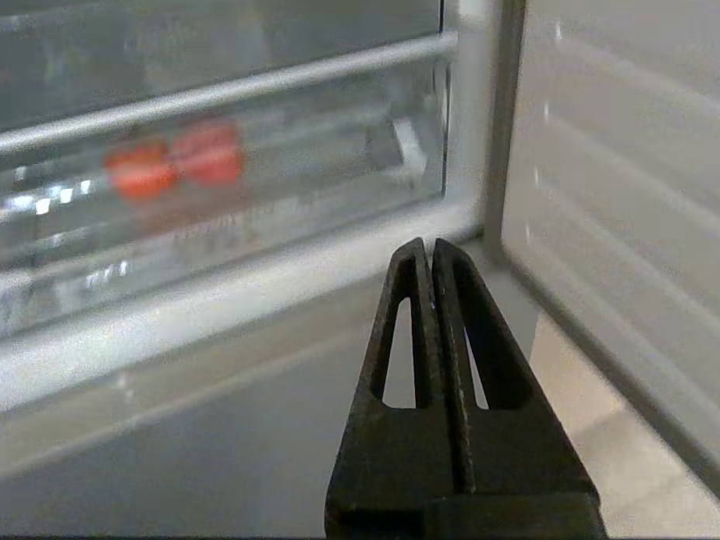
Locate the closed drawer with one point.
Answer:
(143,224)

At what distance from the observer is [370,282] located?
1.790 ft

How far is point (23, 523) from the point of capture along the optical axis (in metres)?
0.467

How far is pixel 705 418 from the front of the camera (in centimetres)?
31.8

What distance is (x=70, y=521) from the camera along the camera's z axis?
0.492m

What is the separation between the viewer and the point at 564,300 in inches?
17.02

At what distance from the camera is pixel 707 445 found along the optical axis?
0.322 m

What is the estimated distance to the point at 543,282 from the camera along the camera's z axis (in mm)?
457
